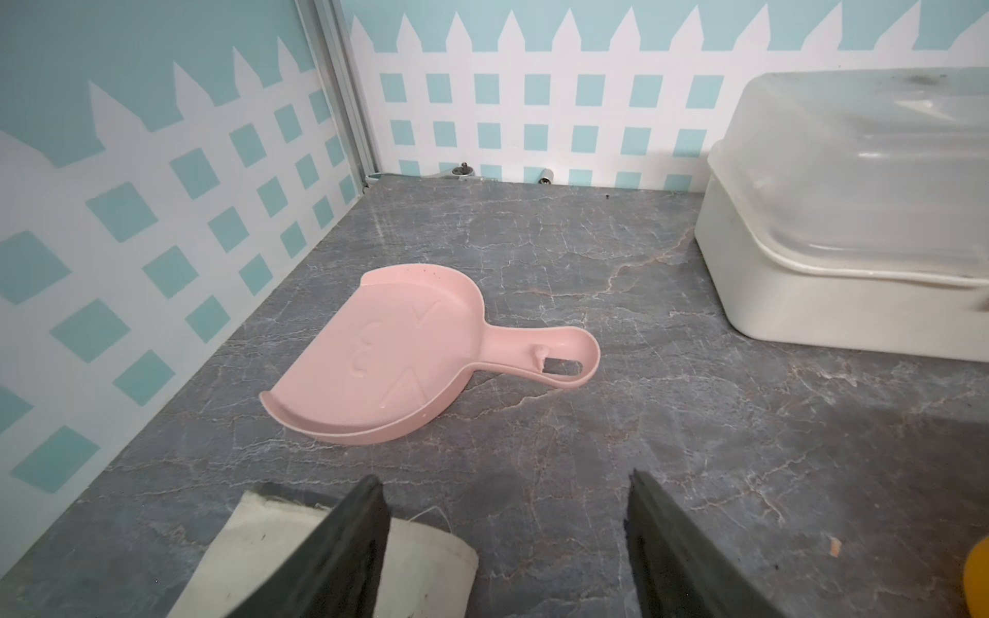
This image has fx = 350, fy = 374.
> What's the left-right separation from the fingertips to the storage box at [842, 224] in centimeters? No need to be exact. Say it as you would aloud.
right eighteen centimetres
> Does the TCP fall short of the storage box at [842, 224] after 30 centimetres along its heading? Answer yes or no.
no
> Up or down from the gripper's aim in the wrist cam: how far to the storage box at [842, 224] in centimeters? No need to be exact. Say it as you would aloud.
up four centimetres
